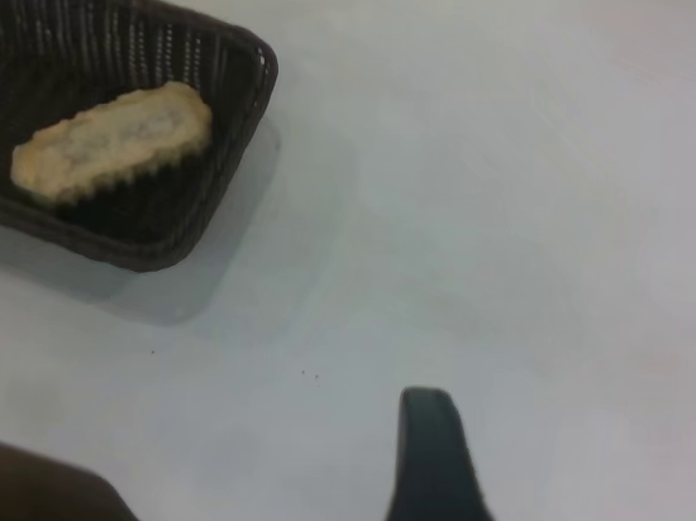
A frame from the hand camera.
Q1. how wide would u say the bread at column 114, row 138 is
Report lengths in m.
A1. About 0.061 meters across.

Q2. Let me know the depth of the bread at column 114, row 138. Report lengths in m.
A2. Depth: 0.536 meters.

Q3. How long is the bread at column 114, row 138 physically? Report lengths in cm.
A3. Best guess, 14.6 centimeters.

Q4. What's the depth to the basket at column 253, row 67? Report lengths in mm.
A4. It's roughly 528 millimeters from the lens.

